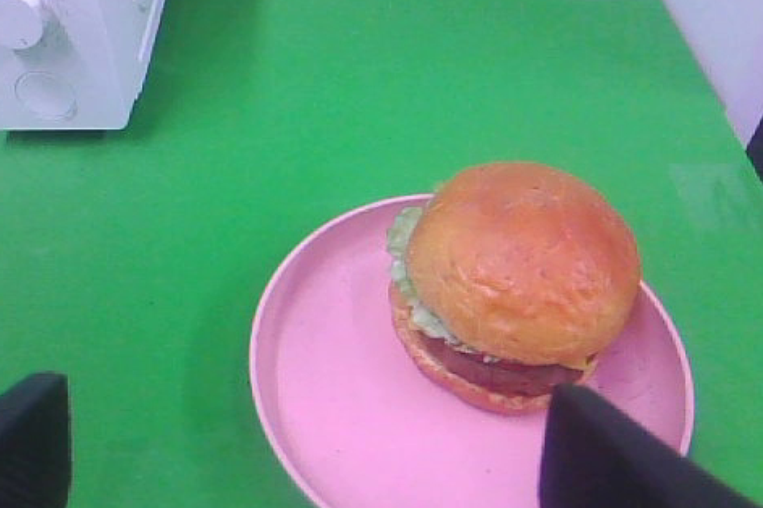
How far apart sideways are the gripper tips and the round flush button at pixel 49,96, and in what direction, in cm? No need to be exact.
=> Roughly 15 cm left for the round flush button at pixel 49,96.
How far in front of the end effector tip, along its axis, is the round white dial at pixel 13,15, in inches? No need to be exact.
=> Around 14 in to go.
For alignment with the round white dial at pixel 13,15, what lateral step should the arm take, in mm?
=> About 155 mm left, I think.
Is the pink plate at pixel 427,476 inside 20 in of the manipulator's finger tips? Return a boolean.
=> true
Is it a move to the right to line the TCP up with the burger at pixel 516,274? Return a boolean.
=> true
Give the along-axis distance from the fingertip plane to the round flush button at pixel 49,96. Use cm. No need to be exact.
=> 40 cm from the fingertips.
